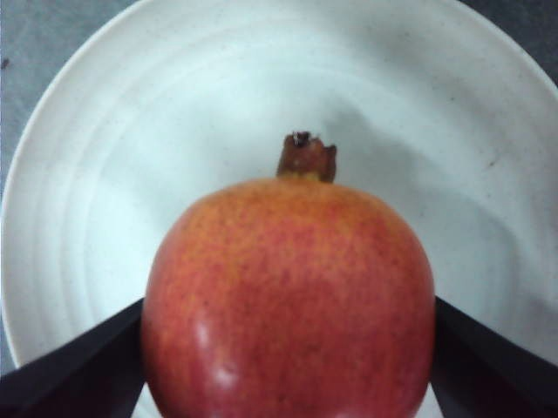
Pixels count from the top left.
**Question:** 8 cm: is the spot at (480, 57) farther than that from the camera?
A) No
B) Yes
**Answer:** B

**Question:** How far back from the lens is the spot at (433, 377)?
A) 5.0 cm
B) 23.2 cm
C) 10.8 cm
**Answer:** C

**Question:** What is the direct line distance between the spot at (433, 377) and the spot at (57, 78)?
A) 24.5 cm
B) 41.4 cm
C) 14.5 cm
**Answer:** C

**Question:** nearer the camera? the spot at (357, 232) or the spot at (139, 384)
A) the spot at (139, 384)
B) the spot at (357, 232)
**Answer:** B

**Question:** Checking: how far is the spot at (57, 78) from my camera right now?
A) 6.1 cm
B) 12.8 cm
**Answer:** B

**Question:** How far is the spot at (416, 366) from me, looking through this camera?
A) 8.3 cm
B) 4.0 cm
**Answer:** A

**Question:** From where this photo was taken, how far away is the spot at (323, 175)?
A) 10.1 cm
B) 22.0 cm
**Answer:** A

